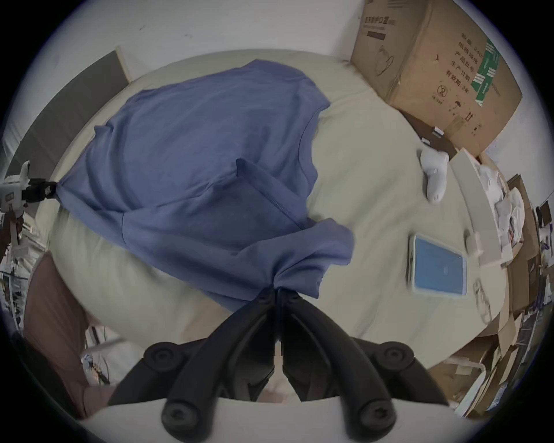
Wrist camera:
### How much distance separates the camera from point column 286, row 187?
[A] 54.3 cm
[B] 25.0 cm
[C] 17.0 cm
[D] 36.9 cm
[C]

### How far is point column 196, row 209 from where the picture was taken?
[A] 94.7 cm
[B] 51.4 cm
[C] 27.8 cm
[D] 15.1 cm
[D]

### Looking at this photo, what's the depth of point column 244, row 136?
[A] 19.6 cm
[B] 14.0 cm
[A]

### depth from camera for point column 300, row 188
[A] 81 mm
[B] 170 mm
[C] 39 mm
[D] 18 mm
[B]

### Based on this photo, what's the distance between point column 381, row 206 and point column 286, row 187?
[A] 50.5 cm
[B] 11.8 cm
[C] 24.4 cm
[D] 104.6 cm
[B]

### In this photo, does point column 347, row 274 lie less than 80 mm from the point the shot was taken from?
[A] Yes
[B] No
[B]

